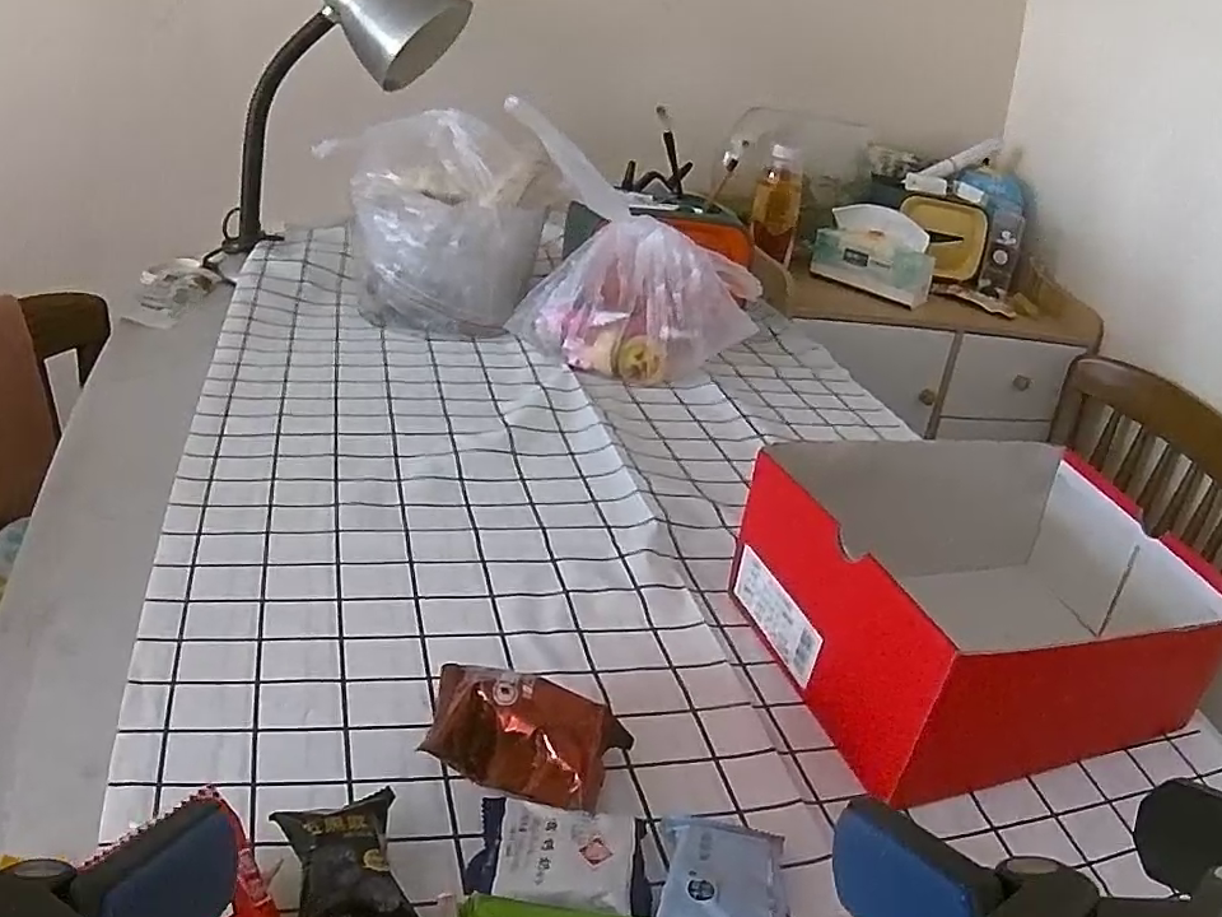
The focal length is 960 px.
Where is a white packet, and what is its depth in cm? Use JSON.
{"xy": [564, 853], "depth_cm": 40.4}
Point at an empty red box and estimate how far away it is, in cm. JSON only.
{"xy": [994, 675], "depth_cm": 41.5}
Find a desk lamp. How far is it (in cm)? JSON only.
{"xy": [371, 51], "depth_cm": 87.9}
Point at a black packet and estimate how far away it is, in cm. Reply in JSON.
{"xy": [345, 879], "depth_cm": 36.7}
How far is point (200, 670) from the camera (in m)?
0.501
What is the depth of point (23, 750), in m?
0.432
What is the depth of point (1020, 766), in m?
0.477
